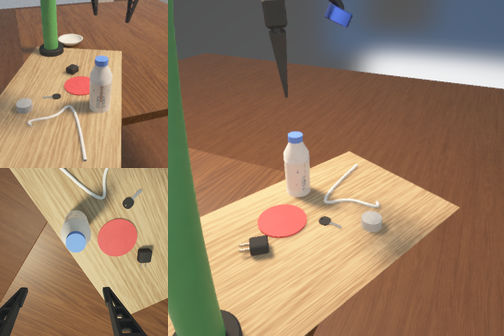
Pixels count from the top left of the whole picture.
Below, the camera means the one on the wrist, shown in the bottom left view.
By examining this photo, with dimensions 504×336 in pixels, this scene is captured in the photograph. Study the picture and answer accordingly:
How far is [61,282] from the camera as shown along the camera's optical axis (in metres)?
0.411

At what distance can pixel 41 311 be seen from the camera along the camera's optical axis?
0.451 m

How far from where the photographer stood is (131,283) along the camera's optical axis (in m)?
0.422

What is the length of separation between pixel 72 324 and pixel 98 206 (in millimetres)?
373

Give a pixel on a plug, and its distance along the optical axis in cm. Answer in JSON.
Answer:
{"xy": [144, 256], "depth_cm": 36.3}

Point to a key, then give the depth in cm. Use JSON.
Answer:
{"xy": [130, 200], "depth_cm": 32.5}

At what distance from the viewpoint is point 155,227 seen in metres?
0.356

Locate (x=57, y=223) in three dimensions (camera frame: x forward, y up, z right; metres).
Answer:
(0.342, 0.066, -0.060)

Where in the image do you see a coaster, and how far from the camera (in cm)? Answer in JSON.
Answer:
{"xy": [117, 237], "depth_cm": 35.8}

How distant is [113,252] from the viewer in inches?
14.73

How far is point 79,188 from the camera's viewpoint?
314mm

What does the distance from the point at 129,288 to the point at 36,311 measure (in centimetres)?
28.6

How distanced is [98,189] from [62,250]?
165 mm

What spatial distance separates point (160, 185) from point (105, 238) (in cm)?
16.0

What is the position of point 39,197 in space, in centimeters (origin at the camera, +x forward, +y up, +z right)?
(31.7, 11.7, -9.5)

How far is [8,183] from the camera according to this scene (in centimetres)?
112.2

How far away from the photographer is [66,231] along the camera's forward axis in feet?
0.775

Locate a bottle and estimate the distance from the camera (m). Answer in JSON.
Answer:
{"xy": [76, 231], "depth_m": 0.221}
